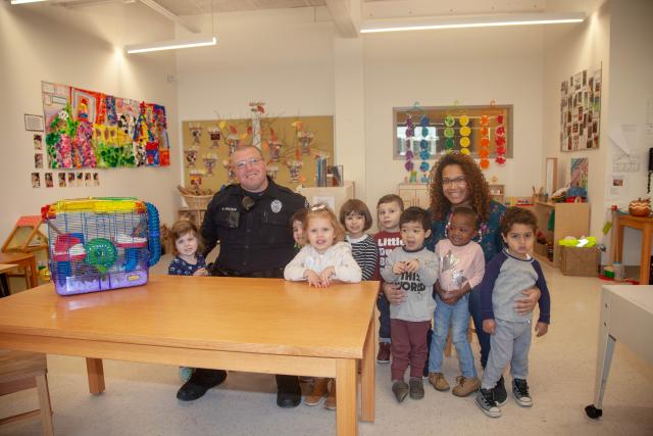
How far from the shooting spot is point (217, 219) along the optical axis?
2.62 metres

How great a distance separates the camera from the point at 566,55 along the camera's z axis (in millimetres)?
5734

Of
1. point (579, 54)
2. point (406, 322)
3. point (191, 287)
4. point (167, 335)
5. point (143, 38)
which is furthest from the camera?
point (143, 38)

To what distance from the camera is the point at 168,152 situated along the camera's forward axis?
711cm

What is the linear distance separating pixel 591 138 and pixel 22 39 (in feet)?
20.2

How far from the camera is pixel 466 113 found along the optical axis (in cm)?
680

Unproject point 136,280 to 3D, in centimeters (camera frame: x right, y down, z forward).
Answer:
(-83, 27, 197)

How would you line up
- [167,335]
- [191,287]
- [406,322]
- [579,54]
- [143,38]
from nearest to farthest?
[167,335] < [191,287] < [406,322] < [579,54] < [143,38]

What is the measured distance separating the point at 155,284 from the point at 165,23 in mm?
6207

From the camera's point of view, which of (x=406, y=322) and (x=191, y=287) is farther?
(x=406, y=322)

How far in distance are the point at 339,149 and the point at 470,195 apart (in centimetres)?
452

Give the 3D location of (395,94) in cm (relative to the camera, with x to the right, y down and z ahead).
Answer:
(105, -189, 689)

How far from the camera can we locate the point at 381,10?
672cm

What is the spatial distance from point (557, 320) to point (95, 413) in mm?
3224

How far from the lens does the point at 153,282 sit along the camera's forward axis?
206 cm

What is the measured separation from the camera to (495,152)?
22.4 ft

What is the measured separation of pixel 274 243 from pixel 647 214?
3666 millimetres

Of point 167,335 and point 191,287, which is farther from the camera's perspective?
point 191,287

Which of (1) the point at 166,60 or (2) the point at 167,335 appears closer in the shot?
(2) the point at 167,335

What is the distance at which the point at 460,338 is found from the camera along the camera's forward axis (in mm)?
2367

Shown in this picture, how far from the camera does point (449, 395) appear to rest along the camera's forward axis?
2395 millimetres

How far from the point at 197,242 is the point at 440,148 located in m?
5.16

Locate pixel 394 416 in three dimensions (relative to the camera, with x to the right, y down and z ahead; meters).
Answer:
(0.33, 0.97, 2.21)
